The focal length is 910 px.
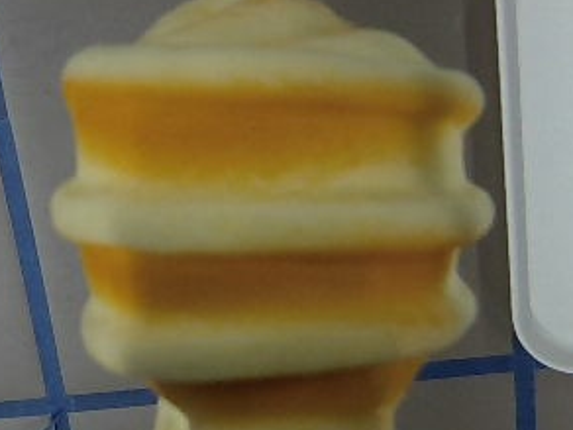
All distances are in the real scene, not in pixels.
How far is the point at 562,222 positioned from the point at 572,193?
15 mm

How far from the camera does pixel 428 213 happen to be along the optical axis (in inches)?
4.87

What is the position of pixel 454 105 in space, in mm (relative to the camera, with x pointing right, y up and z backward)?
(23, 15, -127)

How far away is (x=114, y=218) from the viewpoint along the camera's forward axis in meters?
0.119

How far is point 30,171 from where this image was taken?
432 mm

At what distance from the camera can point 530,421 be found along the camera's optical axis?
491mm

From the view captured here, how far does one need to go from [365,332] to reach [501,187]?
33.1cm

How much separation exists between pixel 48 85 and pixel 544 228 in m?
0.244

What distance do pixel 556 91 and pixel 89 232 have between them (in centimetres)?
34.1

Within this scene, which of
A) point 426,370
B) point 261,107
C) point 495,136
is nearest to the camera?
point 261,107

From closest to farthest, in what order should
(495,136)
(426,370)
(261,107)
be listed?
(261,107), (495,136), (426,370)

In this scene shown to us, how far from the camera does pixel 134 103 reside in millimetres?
118

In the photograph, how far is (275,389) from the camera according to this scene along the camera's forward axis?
0.422ft

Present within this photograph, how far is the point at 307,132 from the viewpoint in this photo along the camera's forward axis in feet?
0.390

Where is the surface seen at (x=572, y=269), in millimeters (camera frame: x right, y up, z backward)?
(136, -25, -457)

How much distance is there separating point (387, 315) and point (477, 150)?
1.055 ft

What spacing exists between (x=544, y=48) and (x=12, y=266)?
27.3 centimetres

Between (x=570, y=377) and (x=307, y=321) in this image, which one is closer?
(x=307, y=321)

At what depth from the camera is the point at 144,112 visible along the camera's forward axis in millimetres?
118

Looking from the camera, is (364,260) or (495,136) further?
(495,136)

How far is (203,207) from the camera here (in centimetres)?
11.9

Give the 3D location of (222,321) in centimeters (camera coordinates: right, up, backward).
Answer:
(-0.9, -1.4, -12.2)
